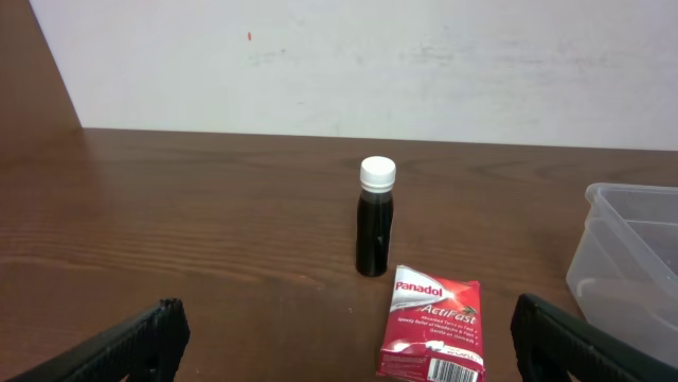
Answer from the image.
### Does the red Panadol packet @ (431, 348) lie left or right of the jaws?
I'd say right.

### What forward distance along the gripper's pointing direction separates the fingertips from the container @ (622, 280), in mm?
126 mm more.

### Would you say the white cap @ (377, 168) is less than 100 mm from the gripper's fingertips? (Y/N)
N

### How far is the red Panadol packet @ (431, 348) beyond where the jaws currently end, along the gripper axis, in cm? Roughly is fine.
9 cm ahead.

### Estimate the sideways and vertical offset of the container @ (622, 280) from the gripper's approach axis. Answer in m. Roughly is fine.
In the gripper frame, pointing the fingers straight at the container @ (622, 280) calls for a shift of 0.21 m right and 0.10 m down.

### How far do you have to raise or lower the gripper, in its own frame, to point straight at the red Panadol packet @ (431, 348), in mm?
It's 125 mm down in the gripper's frame.

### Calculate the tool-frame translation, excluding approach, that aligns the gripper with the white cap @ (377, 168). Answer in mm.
It's 30 mm right and 36 mm down in the gripper's frame.

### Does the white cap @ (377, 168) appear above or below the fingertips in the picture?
In the picture, the white cap @ (377, 168) is above the fingertips.

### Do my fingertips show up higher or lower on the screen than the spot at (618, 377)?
The fingertips are higher in the picture.

